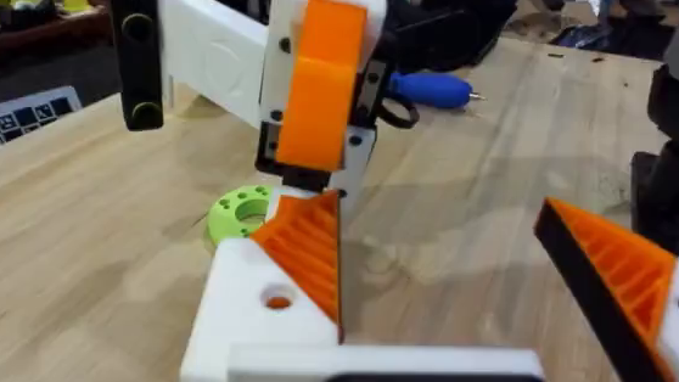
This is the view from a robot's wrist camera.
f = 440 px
I want to know how far the spot at pixel (514, 304) is from the camera. Tell me briefly. Answer: Its depth is about 361 mm.
I want to know how far the holder at (239, 213) is from the camera. Tell me briefly. Answer: Its depth is about 427 mm.
I want to know how far the spot at pixel (550, 297) is from the camera. Tell me briefly. Answer: Its depth is about 367 mm.
